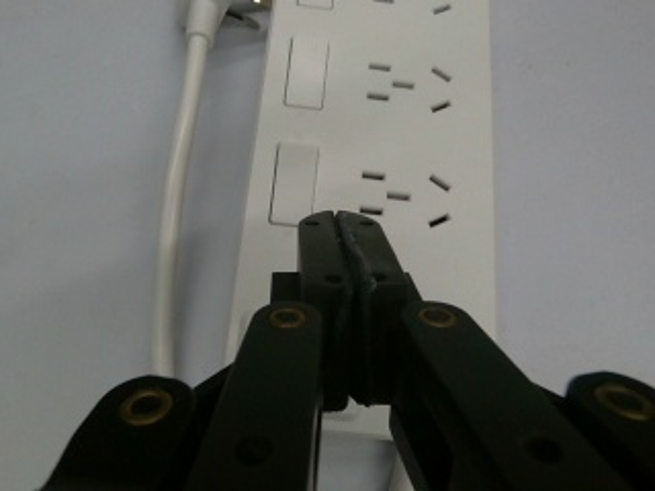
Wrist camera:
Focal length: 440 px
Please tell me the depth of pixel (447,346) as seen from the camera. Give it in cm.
About 6.9 centimetres.
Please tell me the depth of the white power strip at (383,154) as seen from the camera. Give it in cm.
About 15.7 centimetres.
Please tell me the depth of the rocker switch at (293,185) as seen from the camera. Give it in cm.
About 15.0 centimetres.
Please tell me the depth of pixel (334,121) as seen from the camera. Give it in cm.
About 15.8 centimetres.
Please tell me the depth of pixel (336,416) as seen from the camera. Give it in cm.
About 12.9 centimetres.
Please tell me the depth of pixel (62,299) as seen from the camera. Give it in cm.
About 15.3 centimetres.
